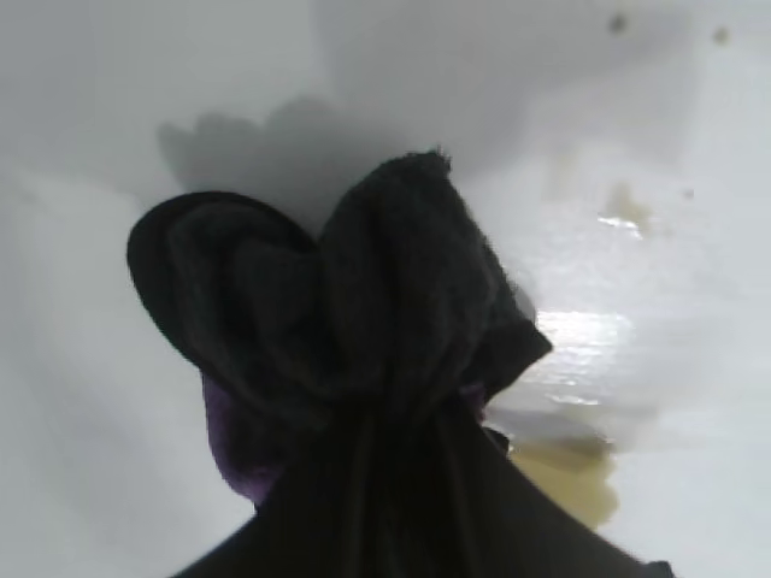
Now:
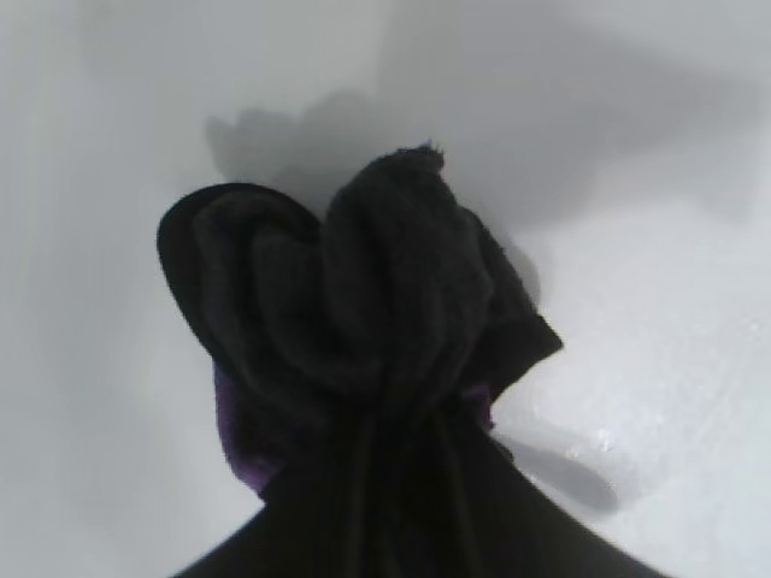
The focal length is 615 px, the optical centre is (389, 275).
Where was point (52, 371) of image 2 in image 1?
[146, 401]
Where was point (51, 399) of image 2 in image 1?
[147, 430]
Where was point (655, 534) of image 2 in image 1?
out of view
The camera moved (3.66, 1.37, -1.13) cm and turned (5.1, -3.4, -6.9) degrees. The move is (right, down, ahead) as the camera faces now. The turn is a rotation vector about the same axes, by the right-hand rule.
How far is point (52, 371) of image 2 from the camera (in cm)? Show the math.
Same point in image 1: (146, 401)
Lens distortion: small
With the camera's turn undone = (146, 401) rotated by (-5.1, 3.4, 6.9) degrees = (166, 427)
Shift in x = 166 - 52 = 114 px
Pixels from centre = 166 - 389 = -223 px
Depth = (focal length · move right - pixels from centre · move ahead) / shift = (615 · 3.66 - (-223) · (-1.13)) / 114 = (2250.9 - 251.99) / 114 = 1998.91 / 114 = 17.5 cm
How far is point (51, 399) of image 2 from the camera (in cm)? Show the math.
Same point in image 1: (147, 430)
Lens distortion: small
With the camera's turn undone = (147, 430) rotated by (-5.1, 3.4, 6.9) degrees = (163, 457)
Shift in x = 163 - 51 = 112 px
Pixels from centre = 163 - 389 = -226 px
Depth = (focal length · move right - pixels from centre · move ahead) / shift = (615 · 3.66 - (-226) · (-1.13)) / 112 = (2250.9 - 255.38) / 112 = 1995.52 / 112 = 17.8 cm
